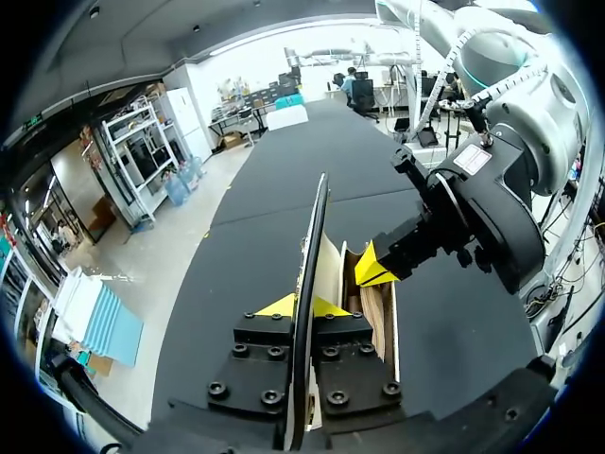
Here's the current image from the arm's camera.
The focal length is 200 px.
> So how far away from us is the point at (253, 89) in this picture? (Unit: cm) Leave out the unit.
457.6
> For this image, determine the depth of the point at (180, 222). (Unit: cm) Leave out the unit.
245.1
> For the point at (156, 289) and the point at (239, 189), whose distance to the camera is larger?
point at (156, 289)
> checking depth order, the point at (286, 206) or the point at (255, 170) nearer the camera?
point at (286, 206)
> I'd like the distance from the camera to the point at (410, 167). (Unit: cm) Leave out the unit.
11.1
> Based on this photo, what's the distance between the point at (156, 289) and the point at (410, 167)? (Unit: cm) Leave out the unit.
216.3
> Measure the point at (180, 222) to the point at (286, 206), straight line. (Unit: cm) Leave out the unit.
254.3
